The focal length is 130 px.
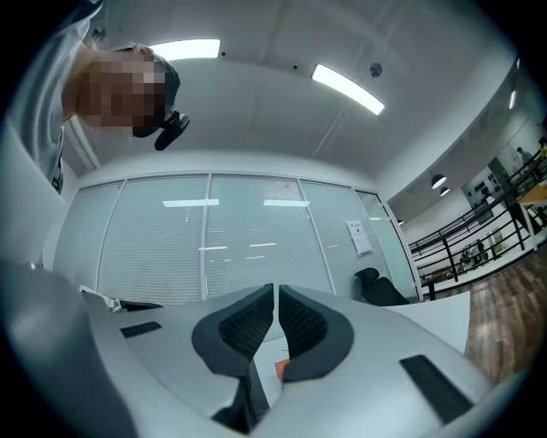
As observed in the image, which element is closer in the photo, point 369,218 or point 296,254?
point 296,254

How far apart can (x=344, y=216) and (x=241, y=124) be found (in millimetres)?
2344

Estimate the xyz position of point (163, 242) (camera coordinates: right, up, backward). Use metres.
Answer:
(-0.969, -0.202, -0.910)

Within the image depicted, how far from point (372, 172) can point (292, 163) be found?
2.54 m

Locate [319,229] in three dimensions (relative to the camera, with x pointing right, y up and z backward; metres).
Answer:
(0.517, -0.122, -1.462)

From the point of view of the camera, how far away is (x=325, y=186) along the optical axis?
1.93 metres

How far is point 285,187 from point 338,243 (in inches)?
37.47

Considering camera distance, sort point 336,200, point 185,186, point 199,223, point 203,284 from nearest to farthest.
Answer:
point 203,284, point 199,223, point 185,186, point 336,200

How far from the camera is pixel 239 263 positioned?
40.72 inches

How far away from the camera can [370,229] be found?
1.79 m

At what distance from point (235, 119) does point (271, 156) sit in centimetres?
99.3

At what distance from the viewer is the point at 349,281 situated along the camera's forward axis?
1.24 m

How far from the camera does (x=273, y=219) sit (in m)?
1.35

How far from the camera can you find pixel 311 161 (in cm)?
221.6

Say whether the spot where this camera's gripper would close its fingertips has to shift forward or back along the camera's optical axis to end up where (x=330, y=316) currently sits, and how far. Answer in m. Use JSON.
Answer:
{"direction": "back", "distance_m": 0.040}

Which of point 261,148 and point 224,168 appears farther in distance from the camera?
point 261,148

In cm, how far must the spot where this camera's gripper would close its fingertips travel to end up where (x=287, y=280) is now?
109.3

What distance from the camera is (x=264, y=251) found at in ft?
3.77

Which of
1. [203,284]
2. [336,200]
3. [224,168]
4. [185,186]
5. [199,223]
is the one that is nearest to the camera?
[203,284]

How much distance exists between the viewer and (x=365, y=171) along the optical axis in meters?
2.93

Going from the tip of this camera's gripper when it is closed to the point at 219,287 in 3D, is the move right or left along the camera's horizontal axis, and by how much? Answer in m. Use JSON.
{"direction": "left", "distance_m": 0.430}

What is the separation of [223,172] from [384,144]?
12.528ft

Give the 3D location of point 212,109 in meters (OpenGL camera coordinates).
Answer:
(-1.039, 1.830, -1.631)

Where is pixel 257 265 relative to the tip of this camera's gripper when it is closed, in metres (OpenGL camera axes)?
(-0.143, -0.346, -0.965)

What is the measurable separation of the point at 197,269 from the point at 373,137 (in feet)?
14.49

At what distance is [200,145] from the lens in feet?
5.29
